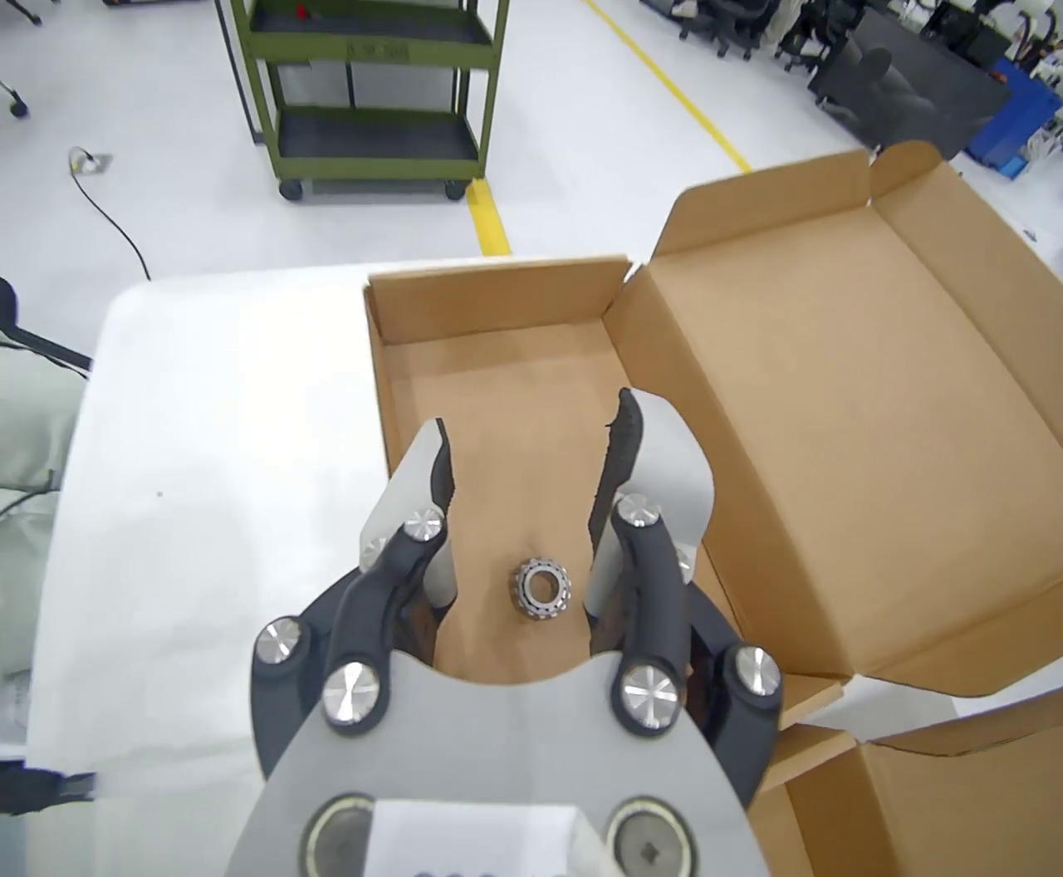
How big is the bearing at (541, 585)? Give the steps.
Physical size ≈ 3.5 cm
Opposite edges: (541, 558), (541, 619)
Size in pixels = 619 - 558 = 61 px
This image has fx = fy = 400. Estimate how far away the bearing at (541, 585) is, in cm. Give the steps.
Distance from the camera = focal length × physical size / size in pixels = 400 × 3.5 / 61 = 23.0 cm
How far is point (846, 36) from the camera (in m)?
2.101
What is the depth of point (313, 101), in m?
1.271
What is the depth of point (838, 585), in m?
0.209
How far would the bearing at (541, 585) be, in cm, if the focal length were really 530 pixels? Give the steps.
Distance from the camera = focal length × physical size / size in pixels = 530 × 3.5 / 61 = 30.4 cm
